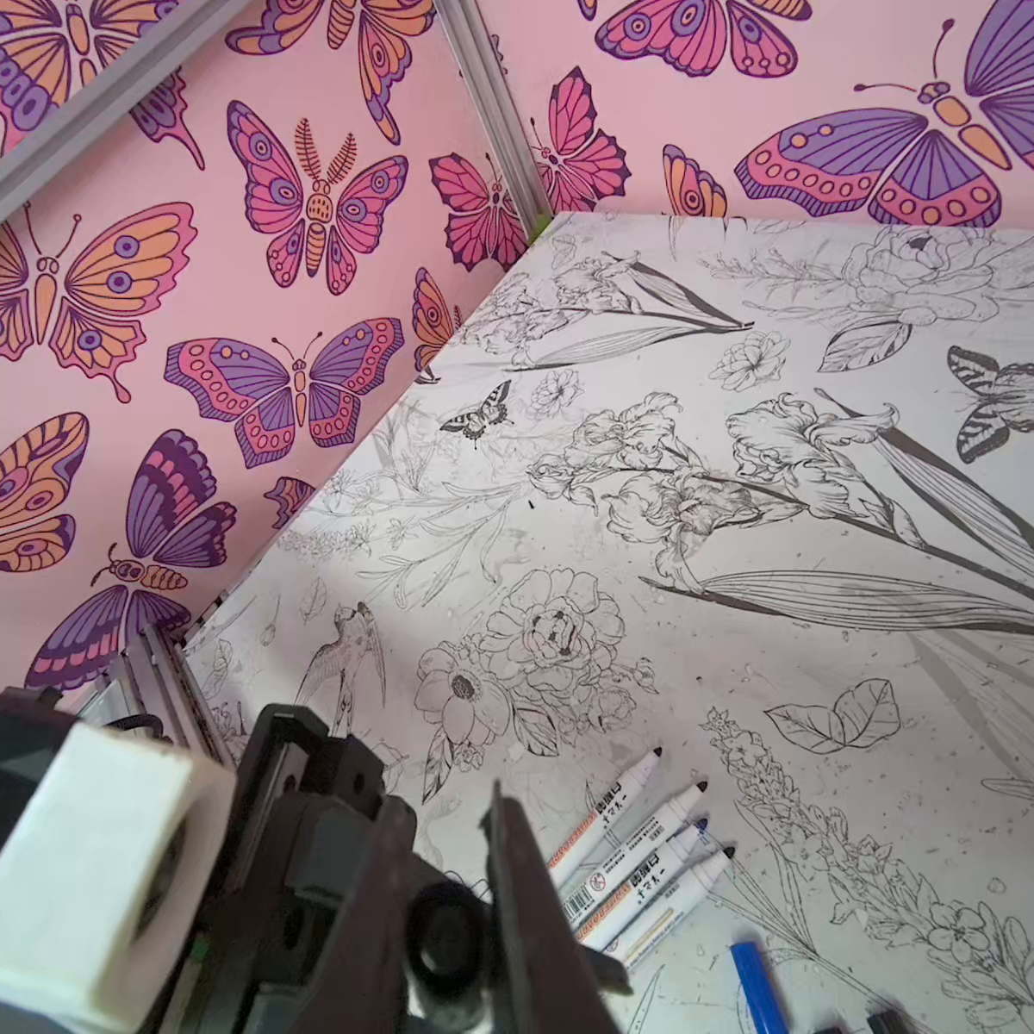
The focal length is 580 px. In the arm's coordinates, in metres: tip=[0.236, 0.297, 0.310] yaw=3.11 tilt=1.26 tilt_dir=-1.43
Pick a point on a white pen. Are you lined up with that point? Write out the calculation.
White pen: pixel (643, 769)
Going straight down, the gripper lands at: (727, 1000)
Offset right in the picture: about -0.014 m
Offset up in the picture: about 0.102 m
Picture right, in the arm's axes = (cos(yaw), sin(yaw)) = (cos(3.11), sin(3.11)) = (-1.000, 0.032)
Picture up, in the arm's axes = (-sin(yaw), cos(yaw)) = (-0.032, -1.000)
Move = offset right * picture right + offset up * picture up = -0.014 * (-1.000, 0.032) + 0.102 * (-0.032, -1.000) = (0.011, -0.102) m
New position = tip + move = (0.236, 0.297) + (0.011, -0.102) = (0.247, 0.195) m
Length of the move = sqrt(0.011^2 + (-0.102)^2) = 0.103 m
Lined up (within 0.02 m)? 0.103 >= 0.02, so no
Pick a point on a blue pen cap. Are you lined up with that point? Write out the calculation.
Blue pen cap: pixel (746, 953)
Going straight down, the gripper lands at: (727, 1000)
Offset right in the picture: about 0.016 m
Offset up in the picture: about 0.014 m
Picture right, in the arm's axes = (cos(yaw), sin(yaw)) = (cos(3.11), sin(3.11)) = (-1.000, 0.032)
Picture up, in the arm's axes = (-sin(yaw), cos(yaw)) = (-0.032, -1.000)
Move = offset right * picture right + offset up * picture up = 0.016 * (-1.000, 0.032) + 0.014 * (-0.032, -1.000) = (-0.016, -0.013) m
New position = tip + move = (0.236, 0.297) + (-0.016, -0.013) = (0.220, 0.284) m
Length of the move = sqrt((-0.016)^2 + (-0.013)^2) = 0.021 m
Lined up (within 0.02 m)? 0.021 >= 0.02, so no
